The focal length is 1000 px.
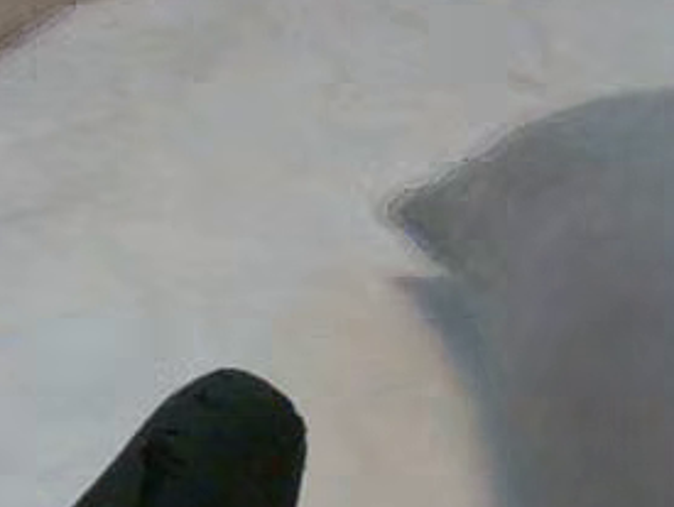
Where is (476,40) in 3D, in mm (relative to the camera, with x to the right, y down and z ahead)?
(119, -177, 842)

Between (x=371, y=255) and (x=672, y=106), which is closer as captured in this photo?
(x=672, y=106)

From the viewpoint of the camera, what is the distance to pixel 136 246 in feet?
1.86

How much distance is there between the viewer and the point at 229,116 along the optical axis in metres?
0.72

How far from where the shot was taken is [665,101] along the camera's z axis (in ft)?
1.22

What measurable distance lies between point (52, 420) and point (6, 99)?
1.214 ft

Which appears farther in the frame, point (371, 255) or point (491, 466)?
point (371, 255)

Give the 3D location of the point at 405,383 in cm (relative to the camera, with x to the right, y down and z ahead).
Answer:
(3.2, 6.0, 45.0)

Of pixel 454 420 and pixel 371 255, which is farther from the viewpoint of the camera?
pixel 371 255

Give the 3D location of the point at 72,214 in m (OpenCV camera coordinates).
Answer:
(-0.146, -0.020, 0.602)

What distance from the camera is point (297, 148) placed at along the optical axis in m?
0.67

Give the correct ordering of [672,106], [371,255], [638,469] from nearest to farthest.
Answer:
[638,469] < [672,106] < [371,255]

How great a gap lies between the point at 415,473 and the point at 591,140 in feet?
0.49

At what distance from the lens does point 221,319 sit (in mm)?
502

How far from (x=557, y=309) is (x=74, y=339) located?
26.4cm

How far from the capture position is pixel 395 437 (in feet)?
1.38

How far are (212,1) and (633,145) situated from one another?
645mm

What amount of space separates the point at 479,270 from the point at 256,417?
30.5 cm

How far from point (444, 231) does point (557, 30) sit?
18.56 inches

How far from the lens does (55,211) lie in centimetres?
60.5

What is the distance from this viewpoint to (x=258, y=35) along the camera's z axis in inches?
33.58

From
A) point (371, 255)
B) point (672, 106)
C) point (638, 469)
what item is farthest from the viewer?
point (371, 255)

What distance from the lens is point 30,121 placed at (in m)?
0.72
